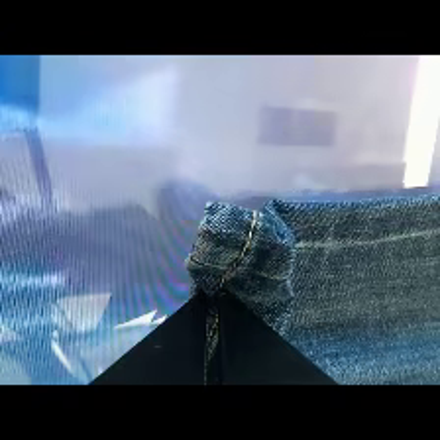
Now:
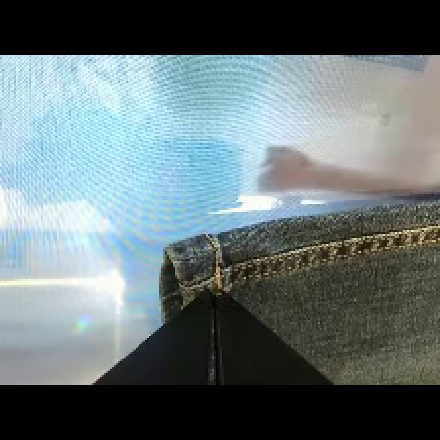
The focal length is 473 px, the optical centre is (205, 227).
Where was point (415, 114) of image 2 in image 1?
out of view
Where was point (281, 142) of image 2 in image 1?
out of view
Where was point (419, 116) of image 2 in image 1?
out of view
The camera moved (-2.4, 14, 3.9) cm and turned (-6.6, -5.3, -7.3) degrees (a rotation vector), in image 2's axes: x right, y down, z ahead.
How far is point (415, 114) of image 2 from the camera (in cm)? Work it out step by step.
Same point in image 1: out of view, so can't triangulate
Depth: about 16.4 cm
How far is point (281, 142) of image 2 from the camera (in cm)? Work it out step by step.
Same point in image 1: out of view, so can't triangulate
Depth: about 15.8 cm
